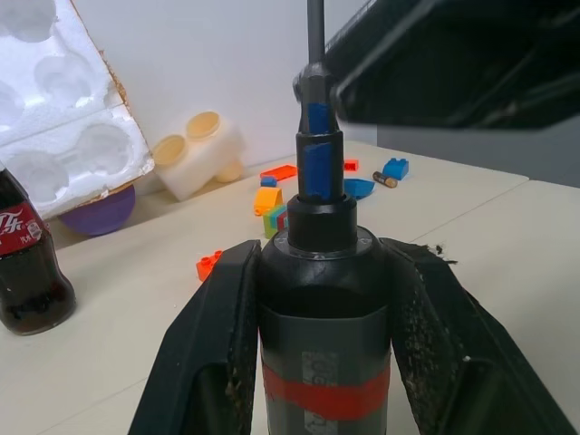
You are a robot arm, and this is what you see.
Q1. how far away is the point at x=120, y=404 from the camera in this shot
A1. 22.9 cm.

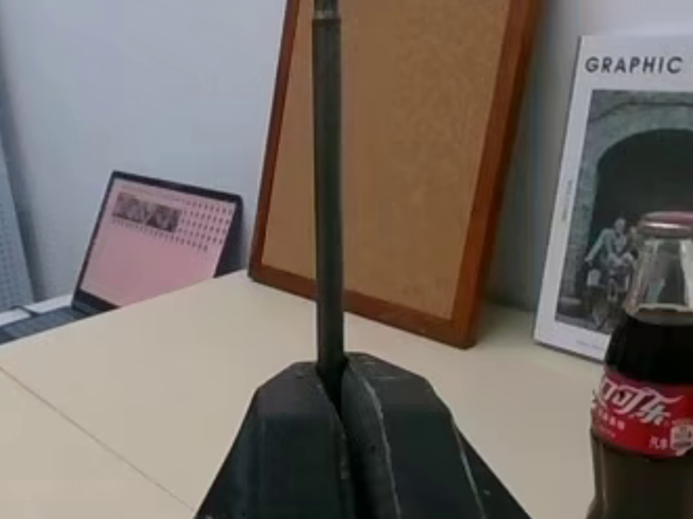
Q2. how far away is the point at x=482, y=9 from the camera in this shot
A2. 69.7 cm.

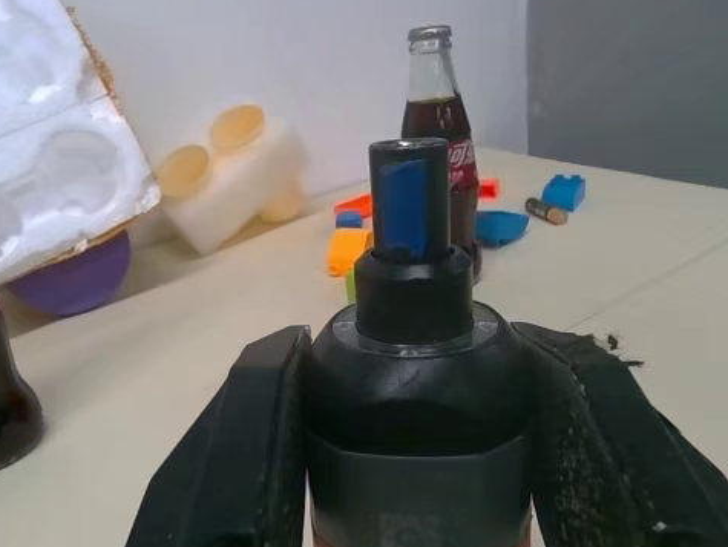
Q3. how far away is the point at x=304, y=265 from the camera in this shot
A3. 51.3 cm.

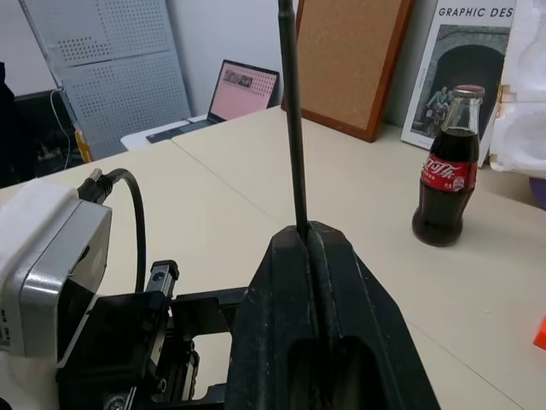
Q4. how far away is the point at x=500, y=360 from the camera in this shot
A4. 27.8 cm.

